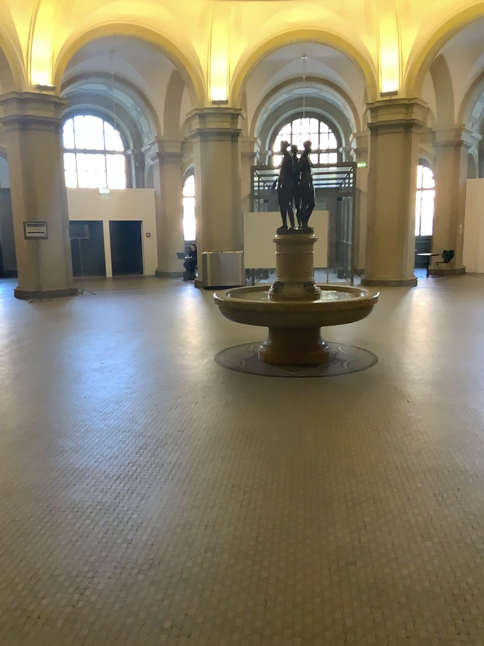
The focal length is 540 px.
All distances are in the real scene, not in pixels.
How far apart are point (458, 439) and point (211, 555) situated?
2.25 m

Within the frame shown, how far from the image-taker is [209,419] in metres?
4.40

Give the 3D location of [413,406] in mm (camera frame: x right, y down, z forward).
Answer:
(1496, 783, 4645)

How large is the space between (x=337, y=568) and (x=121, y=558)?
1014mm

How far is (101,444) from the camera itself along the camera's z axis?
12.8 feet

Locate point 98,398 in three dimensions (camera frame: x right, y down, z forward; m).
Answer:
(-1.32, 0.76, 4.94)

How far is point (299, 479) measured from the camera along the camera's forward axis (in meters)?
3.32

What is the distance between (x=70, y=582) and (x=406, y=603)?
1440 mm

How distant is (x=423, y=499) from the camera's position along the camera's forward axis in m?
3.06

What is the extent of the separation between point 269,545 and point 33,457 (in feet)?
6.33

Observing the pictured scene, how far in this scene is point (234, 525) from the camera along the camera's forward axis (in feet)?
9.20

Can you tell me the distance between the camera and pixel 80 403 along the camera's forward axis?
4.80 metres

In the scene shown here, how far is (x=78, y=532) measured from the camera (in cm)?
276

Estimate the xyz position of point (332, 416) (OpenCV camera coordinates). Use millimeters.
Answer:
(760, 831, 4430)

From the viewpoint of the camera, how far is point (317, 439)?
3959 mm

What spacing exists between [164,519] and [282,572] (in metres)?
0.76

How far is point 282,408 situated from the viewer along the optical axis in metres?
4.62
